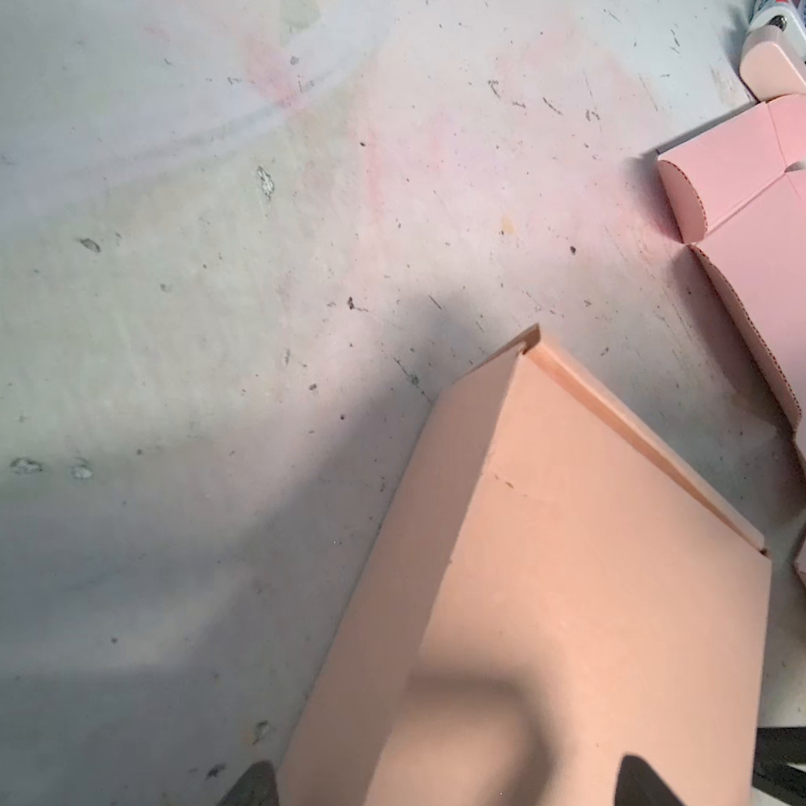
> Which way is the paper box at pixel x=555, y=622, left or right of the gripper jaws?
Right
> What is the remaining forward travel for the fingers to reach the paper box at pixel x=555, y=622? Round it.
0.03 m
